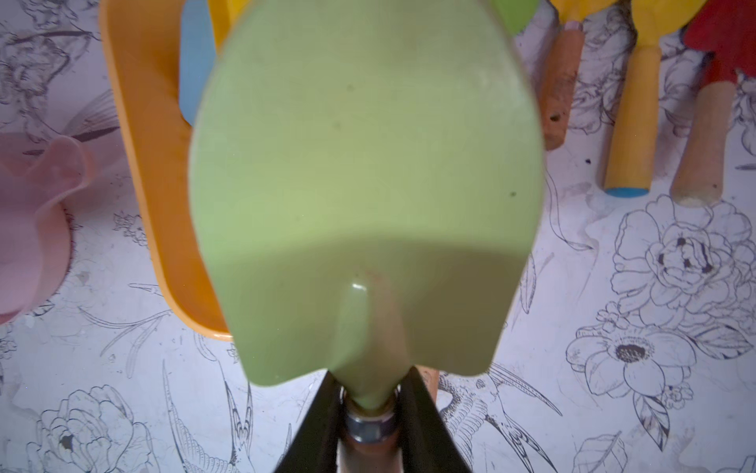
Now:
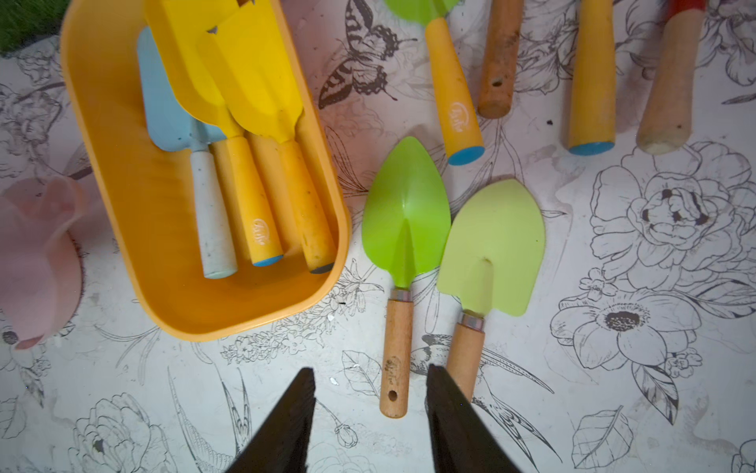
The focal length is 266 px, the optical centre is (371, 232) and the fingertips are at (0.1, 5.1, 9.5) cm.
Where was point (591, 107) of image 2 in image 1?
[633, 154]
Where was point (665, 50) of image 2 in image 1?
[701, 114]
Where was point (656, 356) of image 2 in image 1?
[655, 388]
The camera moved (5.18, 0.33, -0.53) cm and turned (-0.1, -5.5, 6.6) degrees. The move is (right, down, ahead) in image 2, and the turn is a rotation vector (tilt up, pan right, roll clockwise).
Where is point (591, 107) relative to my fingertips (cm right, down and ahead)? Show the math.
Match in image 1: (633, 154)
Lens distortion: small
Without the rotation = (633, 154) rotated by (0.1, 5.5, -6.6) degrees = (676, 111)
Parallax in x = 676 - 591 = 85 px
Pixels from centre = 676 - 371 = 305 px
Depth = (focal length * move right - pixels from centre * move ahead) / parallax = (266 * 5.18 - 305 * (-0.53)) / 85 = (1377.88 - (-161.65)) / 85 = 1539.53 / 85 = 18.1 cm
Right of the camera ≈ 15.0 cm
Down from the camera ≈ -7.9 cm
Offset = (right, down, depth) - fingertips = (15.0, -7.9, 18.1) - (0.1, 5.1, 9.5) = (14.9, -13.0, 8.6) cm
Between the fingers? no
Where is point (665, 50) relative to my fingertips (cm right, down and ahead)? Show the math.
Match in image 1: (701, 114)
Lens distortion: small
Without the rotation = (701, 114) rotated by (0.1, 5.5, -6.6) degrees = (756, 53)
Parallax in x = 756 - 665 = 91 px
Pixels from centre = 756 - 371 = 385 px
Depth = (focal length * move right - pixels from centre * move ahead) / parallax = (266 * 5.18 - 385 * (-0.53)) / 91 = (1377.88 - (-204.05)) / 91 = 1581.93 / 91 = 17.4 cm
Right of the camera ≈ 19.3 cm
Down from the camera ≈ -11.1 cm
Offset = (right, down, depth) - fingertips = (19.3, -11.1, 17.4) - (0.1, 5.1, 9.5) = (19.2, -16.2, 7.9) cm
Between the fingers? no
